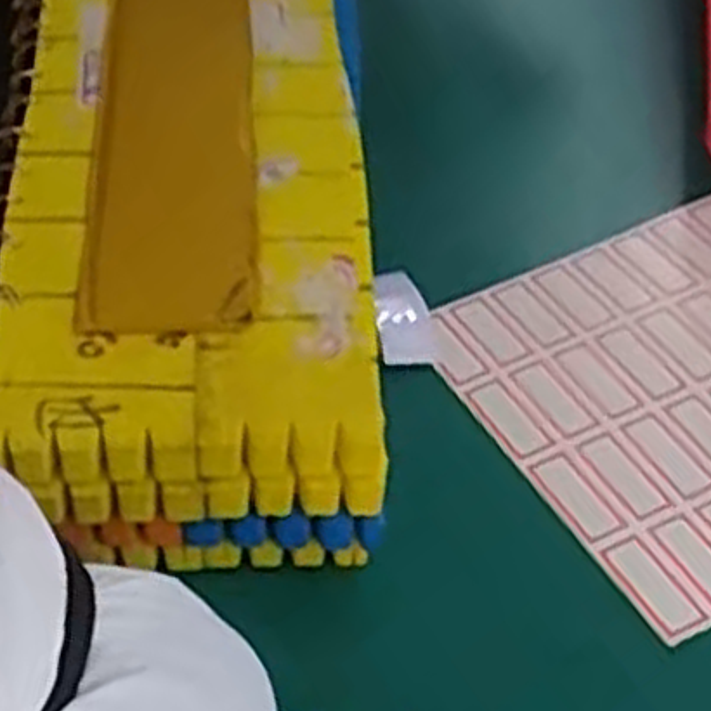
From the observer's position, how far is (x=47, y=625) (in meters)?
0.20

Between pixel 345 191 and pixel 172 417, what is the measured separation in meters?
0.11

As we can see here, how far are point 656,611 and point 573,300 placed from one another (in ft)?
0.38

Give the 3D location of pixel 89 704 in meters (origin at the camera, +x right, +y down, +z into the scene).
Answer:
(-0.046, 0.060, 0.204)

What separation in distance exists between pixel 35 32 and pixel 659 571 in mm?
262

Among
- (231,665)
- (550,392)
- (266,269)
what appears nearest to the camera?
(231,665)

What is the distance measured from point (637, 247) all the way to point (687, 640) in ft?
0.49

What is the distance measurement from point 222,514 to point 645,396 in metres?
0.14

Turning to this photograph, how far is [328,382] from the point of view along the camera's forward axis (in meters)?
0.31

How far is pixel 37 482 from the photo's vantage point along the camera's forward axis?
29.2 centimetres

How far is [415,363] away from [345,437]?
87 millimetres

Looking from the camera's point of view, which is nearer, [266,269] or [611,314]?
[266,269]

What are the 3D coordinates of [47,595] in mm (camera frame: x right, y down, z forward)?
(-52, 40, 202)

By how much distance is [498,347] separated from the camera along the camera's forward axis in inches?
15.26

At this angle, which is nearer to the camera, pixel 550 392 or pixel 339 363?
pixel 339 363

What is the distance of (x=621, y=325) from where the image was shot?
1.293 ft

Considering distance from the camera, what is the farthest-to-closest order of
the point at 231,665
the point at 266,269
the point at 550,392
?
the point at 550,392, the point at 266,269, the point at 231,665

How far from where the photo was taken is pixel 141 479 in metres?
0.30

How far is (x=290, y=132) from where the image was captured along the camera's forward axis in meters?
0.39

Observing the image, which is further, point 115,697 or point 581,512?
point 581,512

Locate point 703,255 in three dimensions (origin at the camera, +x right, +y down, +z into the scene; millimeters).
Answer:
(110, -30, 414)

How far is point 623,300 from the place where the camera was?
40.1 centimetres

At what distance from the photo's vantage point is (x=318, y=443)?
11.85 inches
